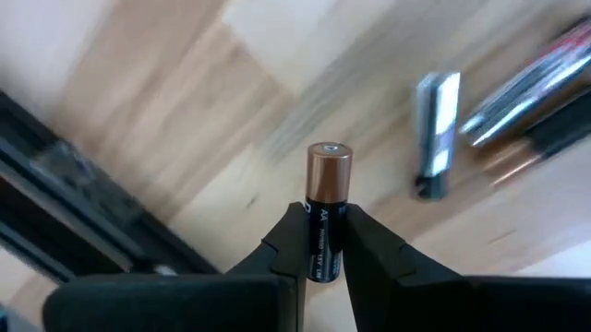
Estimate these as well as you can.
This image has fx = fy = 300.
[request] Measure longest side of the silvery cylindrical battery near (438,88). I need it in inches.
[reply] 2.0 in
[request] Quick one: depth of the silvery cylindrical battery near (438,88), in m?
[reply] 0.104 m
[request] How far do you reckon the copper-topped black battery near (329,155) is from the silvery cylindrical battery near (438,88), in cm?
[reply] 5.1 cm
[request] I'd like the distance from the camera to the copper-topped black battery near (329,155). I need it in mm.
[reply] 84 mm
